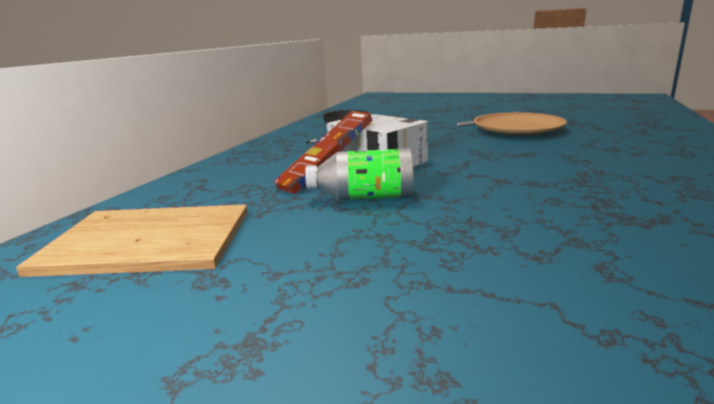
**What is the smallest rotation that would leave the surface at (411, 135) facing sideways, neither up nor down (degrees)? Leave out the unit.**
0

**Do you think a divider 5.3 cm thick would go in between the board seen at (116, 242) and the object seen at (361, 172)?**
yes

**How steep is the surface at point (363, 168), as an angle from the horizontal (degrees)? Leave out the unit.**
57

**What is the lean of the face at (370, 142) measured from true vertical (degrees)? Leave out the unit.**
0

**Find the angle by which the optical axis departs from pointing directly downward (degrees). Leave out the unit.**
69

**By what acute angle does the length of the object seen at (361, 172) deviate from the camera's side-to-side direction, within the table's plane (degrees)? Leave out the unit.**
0

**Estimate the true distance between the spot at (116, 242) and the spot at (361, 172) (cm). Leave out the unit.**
28.5

